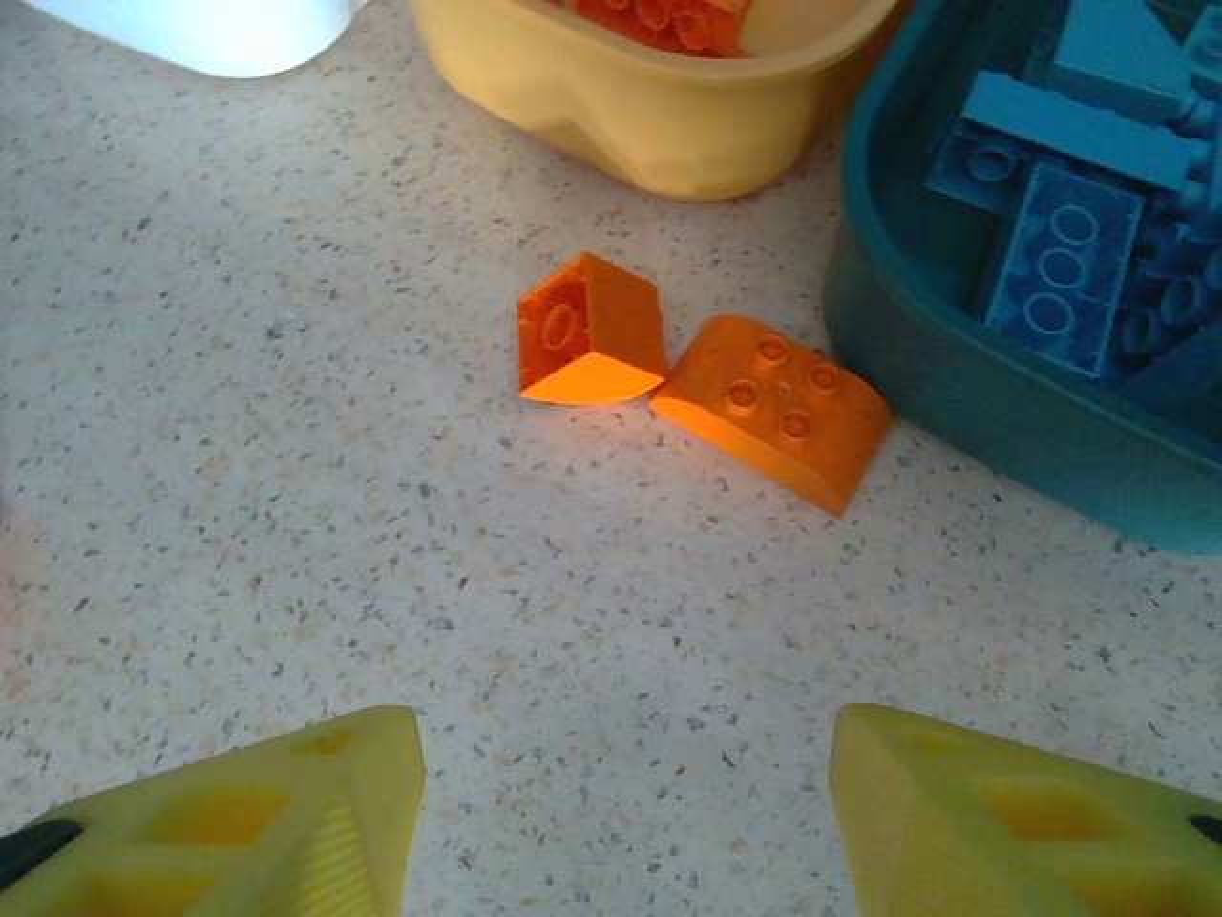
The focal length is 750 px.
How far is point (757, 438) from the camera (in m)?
0.20
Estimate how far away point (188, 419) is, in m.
0.22
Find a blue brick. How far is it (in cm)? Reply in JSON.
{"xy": [1054, 295], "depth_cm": 20.4}
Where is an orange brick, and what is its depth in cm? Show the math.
Pixel: (749, 390)
Opposite edges: (685, 353), (870, 460)
Apparent size = sqrt((870 - 685)**2 + (460 - 353)**2) = 214 px
True size ~ 5.9 cm
Distance = focal length * true size / apparent size = 750 * 5.9 / 214 = 20.7 cm
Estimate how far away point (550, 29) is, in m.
0.18
